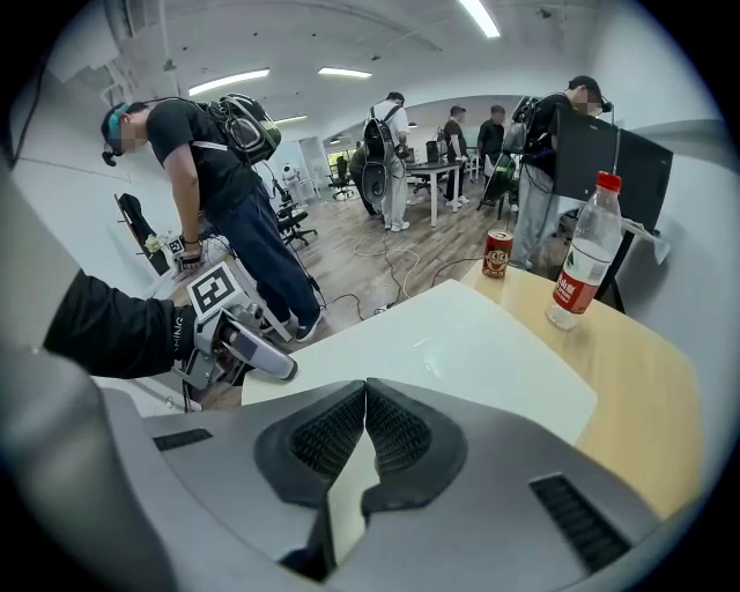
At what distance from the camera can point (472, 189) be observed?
11.303ft

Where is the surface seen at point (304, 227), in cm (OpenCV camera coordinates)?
(-125.7, -131.2, 328.4)

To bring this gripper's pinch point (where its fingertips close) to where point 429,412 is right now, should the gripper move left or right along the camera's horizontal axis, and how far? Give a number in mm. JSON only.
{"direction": "right", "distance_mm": 35}

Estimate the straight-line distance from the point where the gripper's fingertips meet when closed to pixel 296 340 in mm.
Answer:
1237

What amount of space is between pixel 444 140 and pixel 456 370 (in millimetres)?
3273

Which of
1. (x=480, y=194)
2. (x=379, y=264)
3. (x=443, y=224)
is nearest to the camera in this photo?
(x=379, y=264)

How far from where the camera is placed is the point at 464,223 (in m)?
2.084

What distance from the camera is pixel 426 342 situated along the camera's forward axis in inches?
6.81

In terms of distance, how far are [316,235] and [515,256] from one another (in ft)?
8.804

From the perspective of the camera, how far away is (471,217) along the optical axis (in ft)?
7.212

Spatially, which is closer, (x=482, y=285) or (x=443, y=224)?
(x=482, y=285)

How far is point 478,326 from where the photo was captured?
18.4 cm

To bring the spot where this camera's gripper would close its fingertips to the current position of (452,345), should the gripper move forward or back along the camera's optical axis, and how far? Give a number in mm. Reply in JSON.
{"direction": "forward", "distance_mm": 58}

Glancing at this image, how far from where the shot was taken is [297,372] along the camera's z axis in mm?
182

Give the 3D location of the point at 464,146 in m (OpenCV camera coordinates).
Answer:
(1.455, -2.193, 1.961)

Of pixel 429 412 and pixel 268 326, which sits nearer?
pixel 429 412

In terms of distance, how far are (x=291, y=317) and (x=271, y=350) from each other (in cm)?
132.7

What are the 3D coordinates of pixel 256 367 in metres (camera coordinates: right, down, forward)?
(-0.128, 0.086, 0.172)

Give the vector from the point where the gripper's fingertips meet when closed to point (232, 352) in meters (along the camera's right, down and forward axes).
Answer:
(-0.152, 0.018, 0.065)

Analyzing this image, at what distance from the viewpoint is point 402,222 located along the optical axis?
219.8cm

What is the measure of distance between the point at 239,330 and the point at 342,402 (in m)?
0.173

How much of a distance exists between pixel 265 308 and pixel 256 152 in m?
0.870

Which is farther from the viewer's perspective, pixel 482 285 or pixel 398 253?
pixel 398 253

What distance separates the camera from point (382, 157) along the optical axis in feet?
5.167

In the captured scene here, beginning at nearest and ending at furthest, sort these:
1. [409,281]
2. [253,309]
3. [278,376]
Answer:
[278,376]
[253,309]
[409,281]

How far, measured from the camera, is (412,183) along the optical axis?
4.034 meters

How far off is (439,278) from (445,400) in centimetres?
144.3
